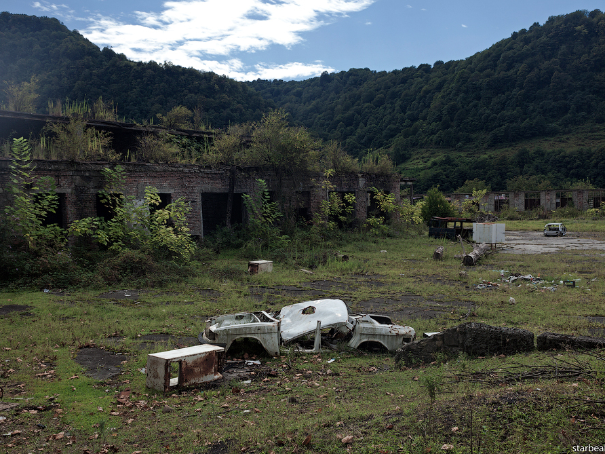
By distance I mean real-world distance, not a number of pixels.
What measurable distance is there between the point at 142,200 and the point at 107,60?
95.5 feet

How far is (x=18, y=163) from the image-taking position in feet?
43.3

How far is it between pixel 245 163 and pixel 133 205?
6629mm

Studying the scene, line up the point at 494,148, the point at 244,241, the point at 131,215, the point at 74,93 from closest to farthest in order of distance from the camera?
1. the point at 131,215
2. the point at 244,241
3. the point at 74,93
4. the point at 494,148

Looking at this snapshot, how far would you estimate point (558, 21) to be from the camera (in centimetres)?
7479

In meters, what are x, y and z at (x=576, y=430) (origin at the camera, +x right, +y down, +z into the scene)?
(2.20, 1.63, 3.41)

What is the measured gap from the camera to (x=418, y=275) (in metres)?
14.0

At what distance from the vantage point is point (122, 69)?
38.2 metres

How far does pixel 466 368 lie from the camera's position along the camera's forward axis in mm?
5508

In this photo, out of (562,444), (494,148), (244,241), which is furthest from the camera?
(494,148)

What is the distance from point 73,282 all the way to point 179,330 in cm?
542

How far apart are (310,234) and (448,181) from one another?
4993 centimetres

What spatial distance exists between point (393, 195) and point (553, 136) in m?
54.6

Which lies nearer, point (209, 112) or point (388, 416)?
point (388, 416)

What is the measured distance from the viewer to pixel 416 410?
13.6ft

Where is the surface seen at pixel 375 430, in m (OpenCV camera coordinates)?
(0.66, 1.85, 3.88)

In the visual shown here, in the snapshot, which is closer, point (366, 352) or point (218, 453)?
point (218, 453)

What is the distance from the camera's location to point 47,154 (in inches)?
601

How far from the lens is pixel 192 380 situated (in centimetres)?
554

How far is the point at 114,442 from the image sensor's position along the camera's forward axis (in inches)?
160

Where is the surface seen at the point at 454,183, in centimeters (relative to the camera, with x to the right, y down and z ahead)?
(2303, -656, 6430)

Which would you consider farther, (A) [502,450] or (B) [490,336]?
(B) [490,336]

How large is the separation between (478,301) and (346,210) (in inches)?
591
